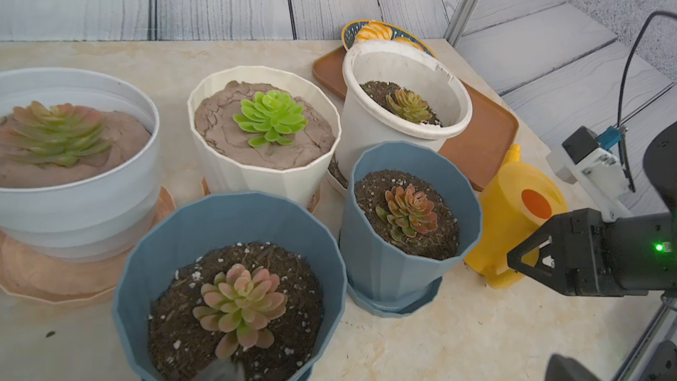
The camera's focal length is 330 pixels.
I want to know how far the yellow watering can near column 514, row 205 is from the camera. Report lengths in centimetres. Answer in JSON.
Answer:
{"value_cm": 36.4}
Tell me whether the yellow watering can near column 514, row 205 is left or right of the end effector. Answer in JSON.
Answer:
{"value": "right"}
